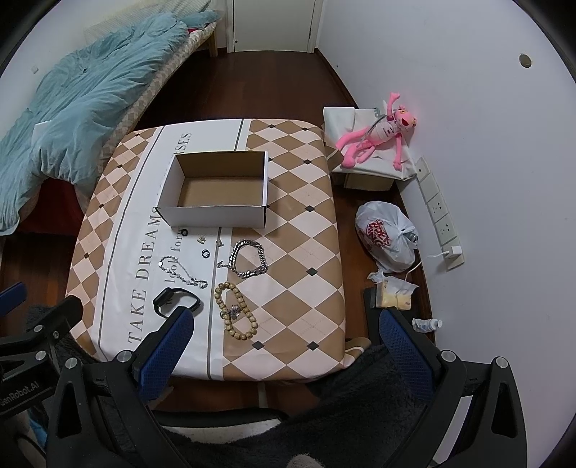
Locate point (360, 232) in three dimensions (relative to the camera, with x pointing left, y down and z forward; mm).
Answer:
(-284, -47, 826)

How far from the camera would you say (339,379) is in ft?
1.047

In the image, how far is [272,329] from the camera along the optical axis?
323 millimetres

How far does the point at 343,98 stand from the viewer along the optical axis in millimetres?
1367

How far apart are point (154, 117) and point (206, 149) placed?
3.901ft

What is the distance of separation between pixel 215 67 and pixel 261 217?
2040 millimetres

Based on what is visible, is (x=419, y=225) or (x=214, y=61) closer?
(x=419, y=225)

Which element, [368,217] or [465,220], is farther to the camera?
[368,217]

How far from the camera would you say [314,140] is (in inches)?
19.09

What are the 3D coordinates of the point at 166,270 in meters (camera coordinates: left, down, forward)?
(0.207, 0.045, 0.340)

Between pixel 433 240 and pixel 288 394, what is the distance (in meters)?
0.773

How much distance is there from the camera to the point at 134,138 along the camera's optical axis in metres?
0.462

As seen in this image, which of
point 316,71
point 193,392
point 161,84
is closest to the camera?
point 193,392

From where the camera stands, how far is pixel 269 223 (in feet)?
1.284

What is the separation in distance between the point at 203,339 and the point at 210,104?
4.826ft

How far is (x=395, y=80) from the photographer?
73.6 cm

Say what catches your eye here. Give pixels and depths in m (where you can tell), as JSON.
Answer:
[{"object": "black band", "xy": [176, 302]}, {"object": "thin silver chain", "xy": [183, 269]}, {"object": "pink plush toy", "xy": [378, 138], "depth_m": 0.813}, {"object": "thick silver bracelet", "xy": [247, 258]}, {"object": "wooden bead bracelet", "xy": [236, 311]}, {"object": "checkered table", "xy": [302, 259], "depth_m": 0.370}]

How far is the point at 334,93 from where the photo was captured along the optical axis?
1379 mm
